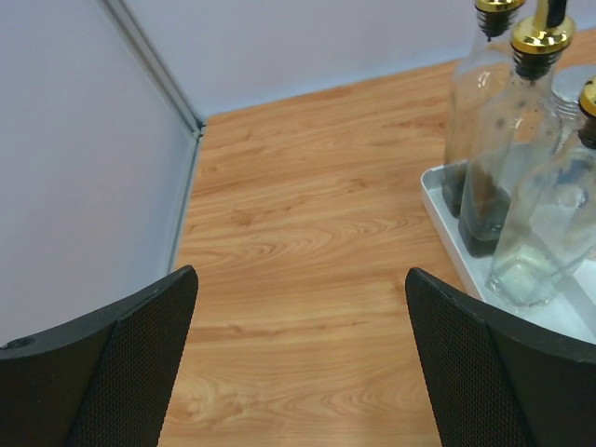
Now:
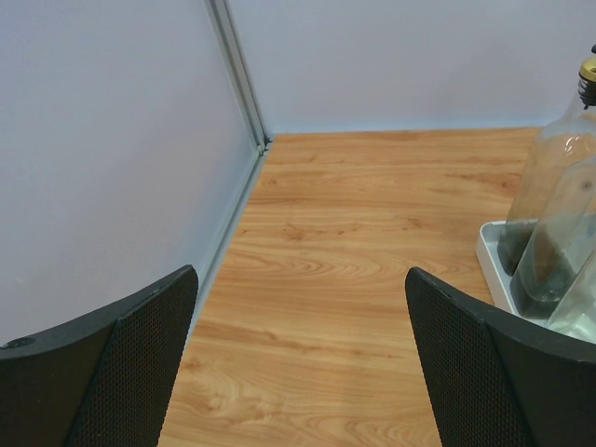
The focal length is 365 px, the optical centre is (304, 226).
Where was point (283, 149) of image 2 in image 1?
[217, 131]
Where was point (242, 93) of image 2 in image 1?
[160, 81]
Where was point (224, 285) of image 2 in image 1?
hidden
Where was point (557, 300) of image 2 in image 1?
[498, 235]
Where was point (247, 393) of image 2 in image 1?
[223, 391]
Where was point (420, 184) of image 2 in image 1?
[359, 141]
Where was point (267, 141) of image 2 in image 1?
[201, 125]
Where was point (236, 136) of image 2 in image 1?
[164, 129]
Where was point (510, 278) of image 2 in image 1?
[457, 221]
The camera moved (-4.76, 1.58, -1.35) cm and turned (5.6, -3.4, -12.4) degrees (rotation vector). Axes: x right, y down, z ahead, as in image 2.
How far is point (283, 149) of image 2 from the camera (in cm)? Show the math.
In image 1: (217, 131)
Lens distortion: small
Corrected for the turn = (217, 131) rotated by (-5.6, 3.4, 12.4) degrees = (259, 155)
Disparity in x = 259 - 283 = -24 px
Pixels from centre = 259 - 304 = -45 px
Depth = (focal length * move right - pixels from centre * move ahead) / disparity = (365 * (-4.76) - (-45) * (-1.35)) / (-24) = (-1737.4 - 60.75) / (-24) = -1798.15 / (-24) = 74.9 cm
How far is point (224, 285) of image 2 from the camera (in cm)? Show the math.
In image 1: hidden, so can't triangulate
Depth by eye ~ 53.7 cm
